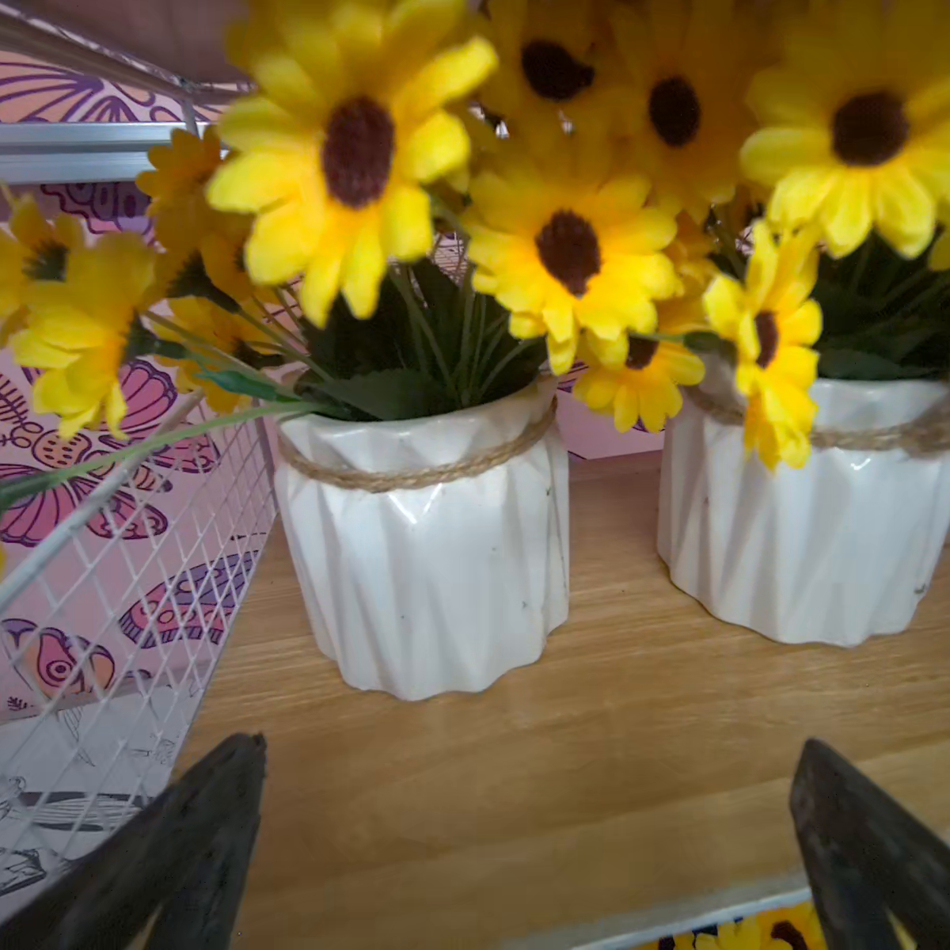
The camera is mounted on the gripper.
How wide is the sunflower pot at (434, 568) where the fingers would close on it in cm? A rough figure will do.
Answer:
~8 cm
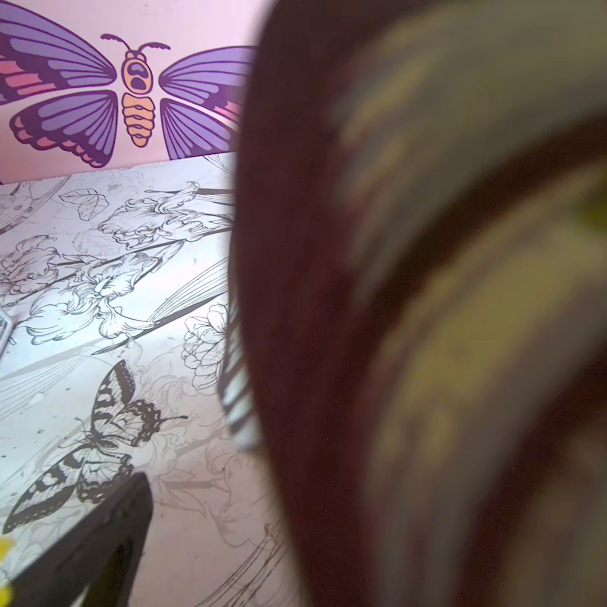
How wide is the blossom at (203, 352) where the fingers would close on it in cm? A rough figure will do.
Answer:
~3 cm
